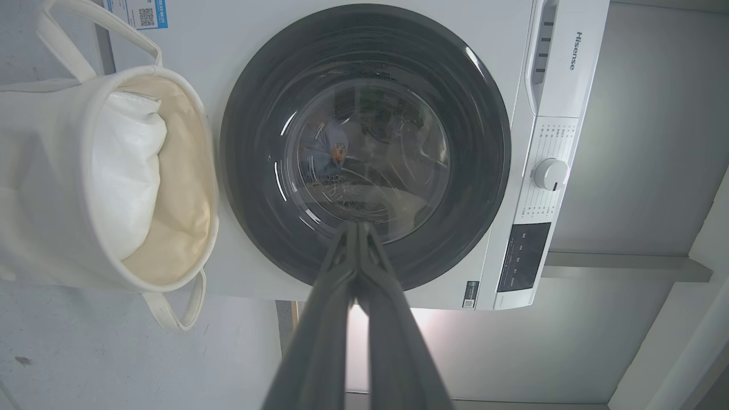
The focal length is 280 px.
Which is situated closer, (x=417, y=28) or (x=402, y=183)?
(x=417, y=28)

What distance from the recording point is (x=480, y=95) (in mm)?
404

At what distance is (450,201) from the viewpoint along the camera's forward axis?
488 millimetres

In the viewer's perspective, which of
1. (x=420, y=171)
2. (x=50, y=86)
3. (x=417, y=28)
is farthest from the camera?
(x=420, y=171)

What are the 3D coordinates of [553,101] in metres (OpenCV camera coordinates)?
(0.299, -0.149, 0.423)

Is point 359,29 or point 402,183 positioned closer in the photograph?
point 359,29

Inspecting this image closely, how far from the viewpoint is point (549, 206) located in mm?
487

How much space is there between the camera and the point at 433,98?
17.72 inches

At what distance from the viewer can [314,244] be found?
52.3cm

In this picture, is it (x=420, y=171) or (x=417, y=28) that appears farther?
(x=420, y=171)

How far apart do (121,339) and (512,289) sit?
0.819 m

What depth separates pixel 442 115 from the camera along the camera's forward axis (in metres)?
0.457

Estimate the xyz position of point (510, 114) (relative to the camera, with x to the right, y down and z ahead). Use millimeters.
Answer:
(234, -130, 433)

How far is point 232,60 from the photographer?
0.446 meters

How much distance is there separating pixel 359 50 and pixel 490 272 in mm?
468

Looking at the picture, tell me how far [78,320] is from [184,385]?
0.459 meters

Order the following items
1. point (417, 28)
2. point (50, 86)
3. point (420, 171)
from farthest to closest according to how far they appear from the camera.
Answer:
point (420, 171), point (417, 28), point (50, 86)

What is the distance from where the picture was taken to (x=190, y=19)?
1.411ft

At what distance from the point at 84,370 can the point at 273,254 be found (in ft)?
1.333

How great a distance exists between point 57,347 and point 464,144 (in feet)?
2.477

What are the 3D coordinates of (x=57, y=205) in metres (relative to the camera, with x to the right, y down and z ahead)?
(-0.309, 0.008, 0.271)

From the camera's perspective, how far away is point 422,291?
1.883ft

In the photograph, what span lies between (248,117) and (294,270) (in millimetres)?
289
